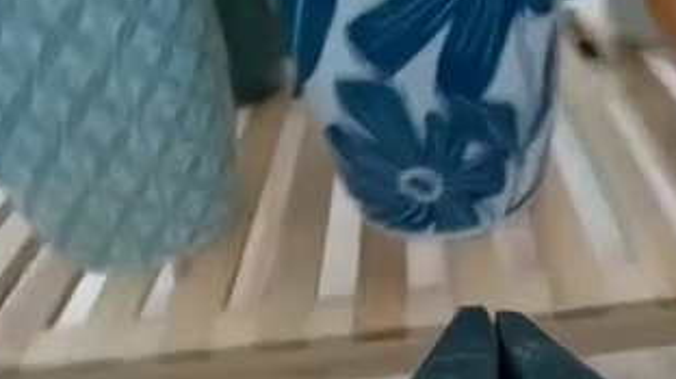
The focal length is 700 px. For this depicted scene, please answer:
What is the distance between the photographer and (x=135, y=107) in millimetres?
205

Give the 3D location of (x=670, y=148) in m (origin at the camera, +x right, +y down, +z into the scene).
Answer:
(0.121, -0.015, 0.243)

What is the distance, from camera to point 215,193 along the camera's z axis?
0.24 metres

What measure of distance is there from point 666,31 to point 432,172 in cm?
7.9

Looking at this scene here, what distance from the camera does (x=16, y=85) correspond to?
0.19 metres

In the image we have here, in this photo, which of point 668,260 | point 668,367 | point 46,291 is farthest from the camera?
point 668,367

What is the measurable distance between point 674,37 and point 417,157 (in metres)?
0.08

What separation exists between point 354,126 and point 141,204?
2.81 inches

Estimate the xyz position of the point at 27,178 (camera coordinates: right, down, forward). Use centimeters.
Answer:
(-8.8, -0.3, 21.3)

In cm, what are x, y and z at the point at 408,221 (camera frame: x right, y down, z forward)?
(2.2, 1.0, 21.8)

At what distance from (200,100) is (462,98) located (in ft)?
0.27

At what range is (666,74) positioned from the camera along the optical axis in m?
0.29

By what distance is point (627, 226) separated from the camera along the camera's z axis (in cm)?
20.9

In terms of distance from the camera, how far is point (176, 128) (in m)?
0.22

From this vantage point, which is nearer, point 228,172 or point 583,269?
point 583,269

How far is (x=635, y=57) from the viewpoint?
0.32m

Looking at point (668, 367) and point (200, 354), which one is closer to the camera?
point (200, 354)

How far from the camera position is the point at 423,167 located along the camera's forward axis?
0.656 feet

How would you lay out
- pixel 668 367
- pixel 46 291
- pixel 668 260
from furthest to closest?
pixel 668 367
pixel 46 291
pixel 668 260

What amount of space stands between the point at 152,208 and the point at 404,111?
0.09m

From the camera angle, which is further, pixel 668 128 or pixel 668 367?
pixel 668 367

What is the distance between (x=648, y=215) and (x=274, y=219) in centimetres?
12.8

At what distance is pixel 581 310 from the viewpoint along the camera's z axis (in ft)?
0.60
